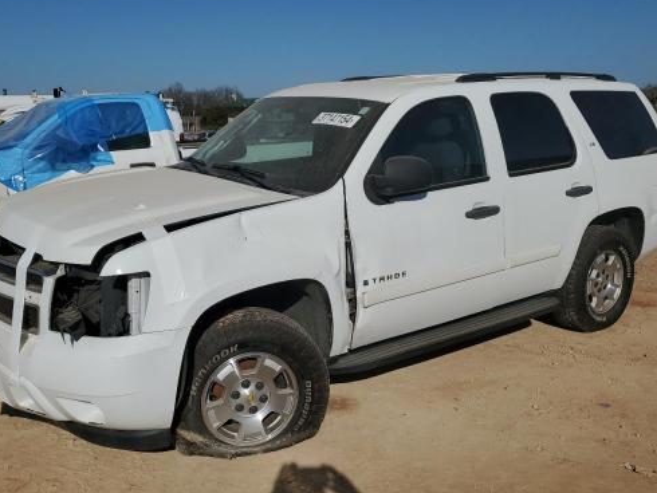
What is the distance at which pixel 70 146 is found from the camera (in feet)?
22.7

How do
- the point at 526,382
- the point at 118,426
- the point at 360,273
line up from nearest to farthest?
the point at 118,426 < the point at 360,273 < the point at 526,382

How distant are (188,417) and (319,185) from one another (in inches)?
54.3

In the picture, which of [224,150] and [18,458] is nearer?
[18,458]

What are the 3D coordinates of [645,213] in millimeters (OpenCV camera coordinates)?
(2483, -256, 5663)

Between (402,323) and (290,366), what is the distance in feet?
2.79

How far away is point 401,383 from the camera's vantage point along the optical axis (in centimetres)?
466

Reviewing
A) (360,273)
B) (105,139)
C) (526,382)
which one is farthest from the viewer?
(105,139)

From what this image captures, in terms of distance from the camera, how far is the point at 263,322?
3.49 m

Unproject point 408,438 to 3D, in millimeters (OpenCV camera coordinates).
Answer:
(440, 1062, 3942)

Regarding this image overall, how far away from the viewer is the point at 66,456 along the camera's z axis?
145 inches

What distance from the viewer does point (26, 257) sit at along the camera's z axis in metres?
3.32

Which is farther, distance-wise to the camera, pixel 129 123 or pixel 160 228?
pixel 129 123

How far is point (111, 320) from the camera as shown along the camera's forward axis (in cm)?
315

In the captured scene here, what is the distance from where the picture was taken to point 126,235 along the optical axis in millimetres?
3231

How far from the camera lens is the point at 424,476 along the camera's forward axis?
140 inches

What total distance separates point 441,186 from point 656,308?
127 inches

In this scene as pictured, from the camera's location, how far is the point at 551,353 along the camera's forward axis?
17.2 ft

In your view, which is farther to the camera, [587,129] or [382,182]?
[587,129]

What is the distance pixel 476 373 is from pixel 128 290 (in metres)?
2.62

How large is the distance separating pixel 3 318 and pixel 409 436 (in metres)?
2.23

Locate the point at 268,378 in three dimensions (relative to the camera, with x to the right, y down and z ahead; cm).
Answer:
(-30, 67, 360)

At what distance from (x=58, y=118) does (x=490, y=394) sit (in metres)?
4.93
